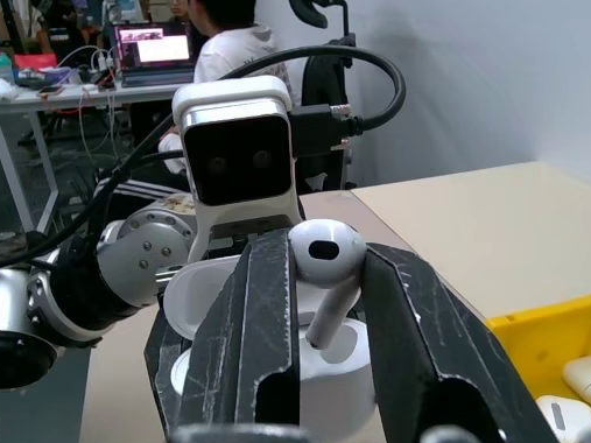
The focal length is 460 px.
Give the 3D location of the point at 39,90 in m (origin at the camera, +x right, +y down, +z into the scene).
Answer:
(-0.907, -0.465, 1.618)

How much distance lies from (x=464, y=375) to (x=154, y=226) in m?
0.230

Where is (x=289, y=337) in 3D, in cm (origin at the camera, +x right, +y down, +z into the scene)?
(-0.1, 1.6, 6.3)

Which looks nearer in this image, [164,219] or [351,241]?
[351,241]

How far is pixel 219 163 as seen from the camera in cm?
17.5

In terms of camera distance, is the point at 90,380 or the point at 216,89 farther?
the point at 90,380

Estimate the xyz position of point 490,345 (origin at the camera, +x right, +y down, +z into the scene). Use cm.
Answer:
(2.8, 1.8, 6.5)

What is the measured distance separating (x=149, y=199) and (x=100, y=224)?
37 millimetres

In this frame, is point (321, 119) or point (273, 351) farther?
point (321, 119)

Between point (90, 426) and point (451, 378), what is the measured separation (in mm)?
367

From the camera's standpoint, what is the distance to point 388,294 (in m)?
0.078

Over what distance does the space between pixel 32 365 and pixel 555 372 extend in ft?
1.258

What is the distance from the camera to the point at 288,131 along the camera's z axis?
17.2cm

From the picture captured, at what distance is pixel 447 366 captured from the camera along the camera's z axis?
0.200 feet

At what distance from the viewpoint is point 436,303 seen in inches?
2.76

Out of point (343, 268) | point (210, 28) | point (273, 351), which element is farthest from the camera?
point (210, 28)

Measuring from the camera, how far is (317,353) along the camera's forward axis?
116 millimetres

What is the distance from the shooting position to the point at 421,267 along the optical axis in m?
0.079

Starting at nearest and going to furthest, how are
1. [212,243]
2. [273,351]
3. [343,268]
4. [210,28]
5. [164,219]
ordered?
1. [273,351]
2. [343,268]
3. [212,243]
4. [164,219]
5. [210,28]

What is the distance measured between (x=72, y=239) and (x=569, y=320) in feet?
1.175

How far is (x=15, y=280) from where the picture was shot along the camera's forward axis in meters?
0.295

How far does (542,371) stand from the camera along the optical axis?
360 mm
